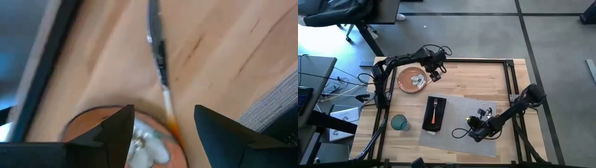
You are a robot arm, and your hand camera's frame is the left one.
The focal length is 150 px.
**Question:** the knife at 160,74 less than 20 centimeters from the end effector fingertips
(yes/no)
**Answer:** yes

